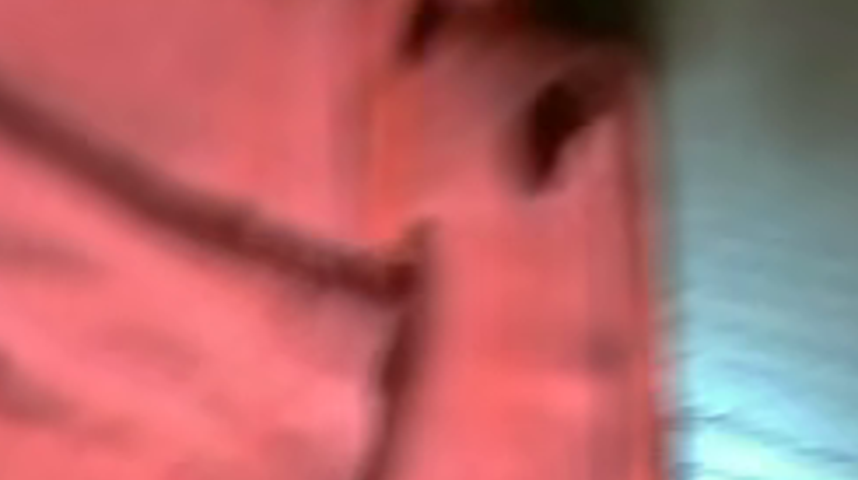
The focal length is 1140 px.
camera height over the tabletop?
15.5 cm
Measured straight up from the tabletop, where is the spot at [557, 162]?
0.0 cm
